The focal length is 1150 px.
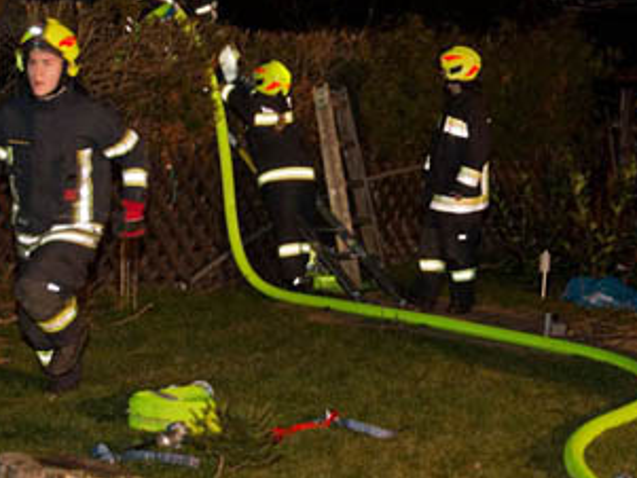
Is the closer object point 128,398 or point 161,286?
point 128,398

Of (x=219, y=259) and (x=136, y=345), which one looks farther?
(x=219, y=259)

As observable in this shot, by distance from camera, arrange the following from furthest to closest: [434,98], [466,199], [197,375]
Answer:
[434,98]
[466,199]
[197,375]

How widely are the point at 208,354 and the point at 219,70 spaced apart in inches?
133

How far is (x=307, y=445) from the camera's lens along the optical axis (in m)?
6.58

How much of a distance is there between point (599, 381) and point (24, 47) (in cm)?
462

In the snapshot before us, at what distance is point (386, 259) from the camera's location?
13.2 meters

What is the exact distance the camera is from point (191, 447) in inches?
252

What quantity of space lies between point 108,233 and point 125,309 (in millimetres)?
958

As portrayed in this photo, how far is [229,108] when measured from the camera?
11.0 metres

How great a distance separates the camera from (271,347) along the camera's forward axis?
9.12 metres

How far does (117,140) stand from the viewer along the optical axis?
7.53 m

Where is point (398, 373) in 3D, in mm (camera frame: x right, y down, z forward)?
(589, 984, 8381)

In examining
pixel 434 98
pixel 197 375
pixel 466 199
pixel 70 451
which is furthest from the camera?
pixel 434 98

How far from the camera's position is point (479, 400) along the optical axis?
7.70 m

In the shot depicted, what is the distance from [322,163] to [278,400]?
17.7 feet

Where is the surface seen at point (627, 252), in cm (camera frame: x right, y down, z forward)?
(333, 15, 1225)

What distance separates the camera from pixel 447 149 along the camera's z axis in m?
10.5

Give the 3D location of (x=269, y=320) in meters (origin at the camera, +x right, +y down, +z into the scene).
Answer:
(-0.43, 0.72, 10.22)

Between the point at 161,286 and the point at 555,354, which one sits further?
the point at 161,286

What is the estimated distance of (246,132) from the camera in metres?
11.1

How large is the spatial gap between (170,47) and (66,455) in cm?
591

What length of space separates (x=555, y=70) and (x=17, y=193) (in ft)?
30.1
